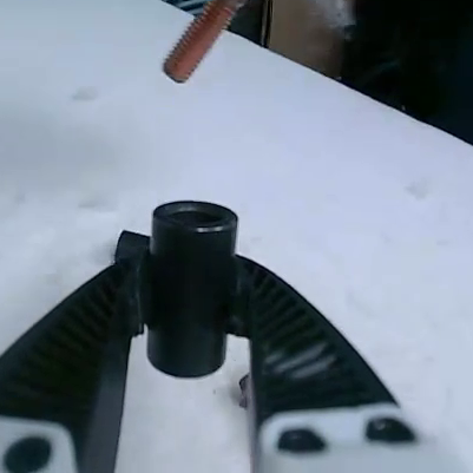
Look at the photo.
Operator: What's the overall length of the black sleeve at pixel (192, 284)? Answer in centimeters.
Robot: 4.2 centimeters.
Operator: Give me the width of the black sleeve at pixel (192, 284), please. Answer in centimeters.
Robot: 2.1 centimeters.
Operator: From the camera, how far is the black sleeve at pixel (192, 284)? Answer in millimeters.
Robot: 121 millimeters.
